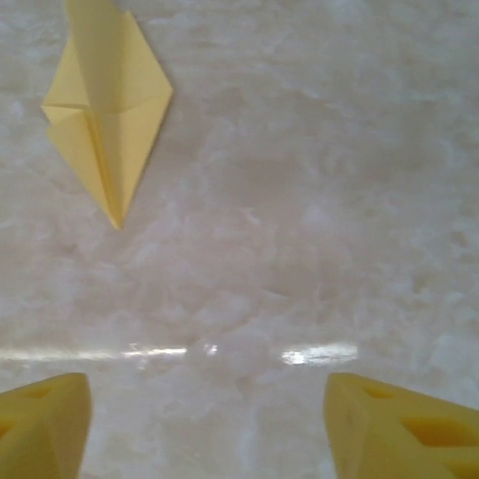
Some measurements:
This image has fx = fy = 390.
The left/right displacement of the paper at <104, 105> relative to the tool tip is 84 millimetres to the left.
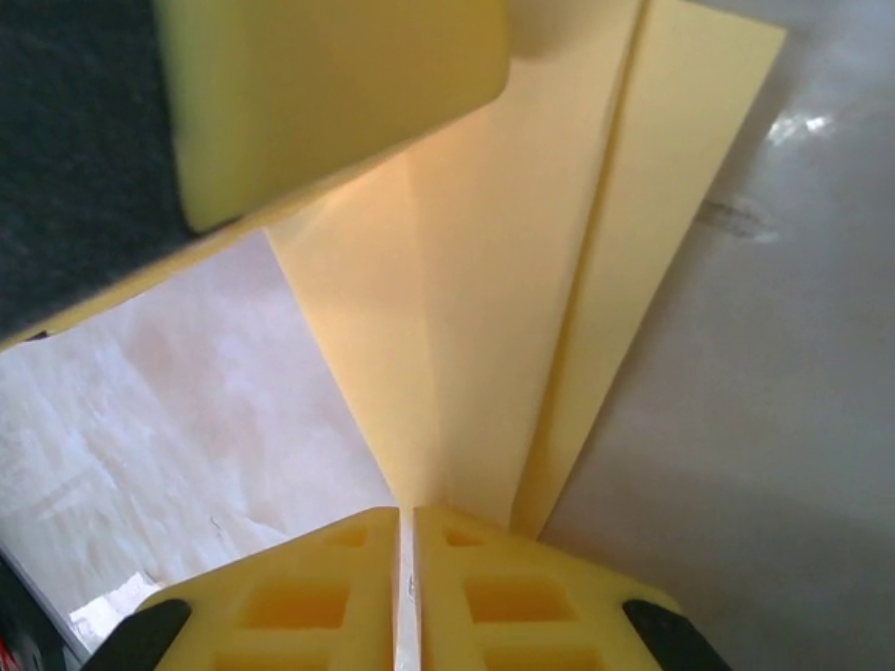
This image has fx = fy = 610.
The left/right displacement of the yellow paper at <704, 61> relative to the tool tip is 28 millimetres to the right.
